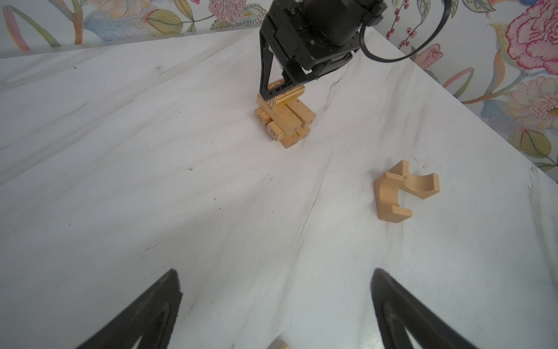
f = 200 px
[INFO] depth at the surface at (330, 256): 0.24 meters
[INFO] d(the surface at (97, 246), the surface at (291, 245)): 0.21 meters
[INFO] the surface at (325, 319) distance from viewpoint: 0.21 meters
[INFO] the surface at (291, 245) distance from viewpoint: 0.24 meters
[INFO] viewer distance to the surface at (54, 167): 0.23 meters
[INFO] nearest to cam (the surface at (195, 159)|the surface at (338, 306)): the surface at (338, 306)
